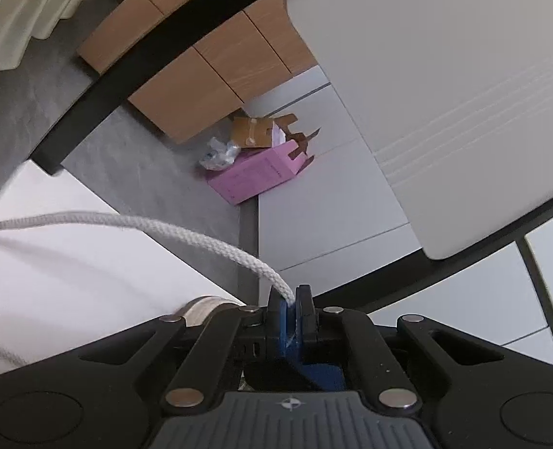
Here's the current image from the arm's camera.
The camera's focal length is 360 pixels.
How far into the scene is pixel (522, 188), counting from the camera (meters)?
About 0.281 m
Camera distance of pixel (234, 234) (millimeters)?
About 1174 mm
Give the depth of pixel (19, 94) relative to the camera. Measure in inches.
About 23.3 in
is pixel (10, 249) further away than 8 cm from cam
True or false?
True
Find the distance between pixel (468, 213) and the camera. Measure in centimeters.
About 29.7 cm
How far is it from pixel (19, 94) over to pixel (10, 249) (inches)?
About 25.4 in
